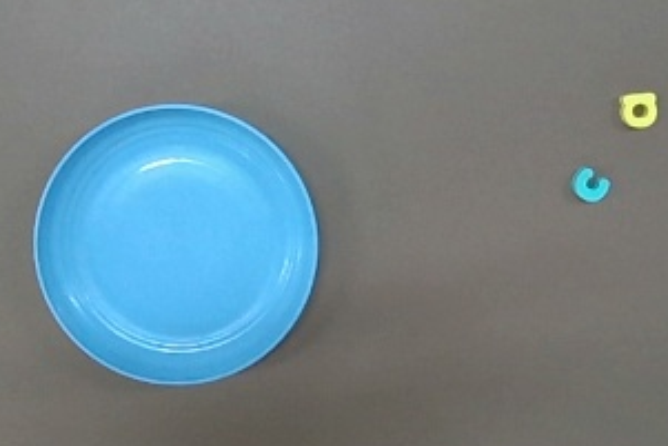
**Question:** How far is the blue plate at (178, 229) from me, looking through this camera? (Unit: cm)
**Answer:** It's roughly 61.7 cm from the lens.

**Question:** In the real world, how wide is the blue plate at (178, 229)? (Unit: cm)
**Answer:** Looks like 19.5 cm.

